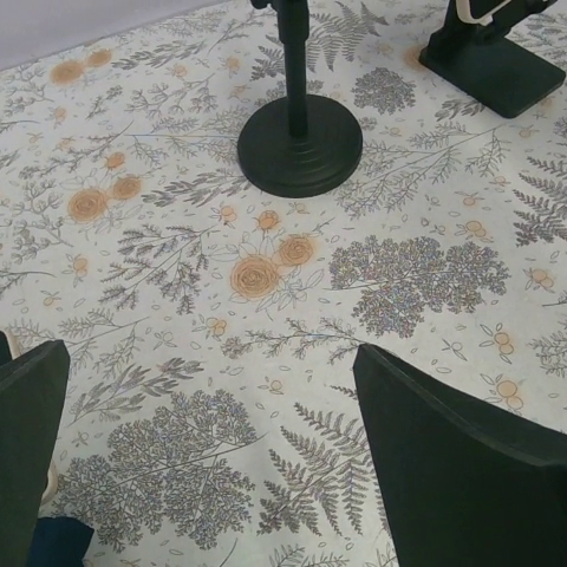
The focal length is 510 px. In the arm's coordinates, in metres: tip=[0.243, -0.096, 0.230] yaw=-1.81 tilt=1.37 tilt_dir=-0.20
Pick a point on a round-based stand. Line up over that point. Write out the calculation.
Round-based stand: pixel (297, 168)
Going straight down, the gripper lands at: (279, 472)
Error right in the image ~ 0.029 m
Error up in the image ~ 0.248 m
Image right, in the arm's axes = (cos(yaw), sin(yaw)) = (cos(-1.81), sin(-1.81)) = (-0.237, -0.972)
Image up, in the arm's axes = (-sin(yaw), cos(yaw)) = (0.972, -0.237)
Move = error right * image right + error up * image up = 0.029 * (-0.237, -0.972) + 0.248 * (0.972, -0.237) = (0.234, -0.087) m
New position = tip + move = (0.243, -0.096) + (0.234, -0.087) = (0.477, -0.183) m
Length of the move = sqrt(0.234**2 + (-0.087)**2) = 0.250 m
Lined up to begin with (within 0.02 m)? 0.250 >= 0.02, so no
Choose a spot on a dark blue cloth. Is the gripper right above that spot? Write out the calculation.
Dark blue cloth: pixel (60, 540)
Going straight down, the gripper lands at: (279, 472)
Error right in the image ~ -0.136 m
Error up in the image ~ -0.043 m
Image right, in the arm's axes = (cos(yaw), sin(yaw)) = (cos(-1.81), sin(-1.81)) = (-0.237, -0.972)
Image up, in the arm's axes = (-sin(yaw), cos(yaw)) = (0.972, -0.237)
Move = error right * image right + error up * image up = -0.136 * (-0.237, -0.972) + (-0.043) * (0.972, -0.237) = (-0.010, 0.142) m
New position = tip + move = (0.243, -0.096) + (-0.010, 0.142) = (0.233, 0.046) m
Length of the move = sqrt((-0.010)**2 + 0.142**2) = 0.142 m
Lined up (within 0.02 m)? 0.142 >= 0.02, so no
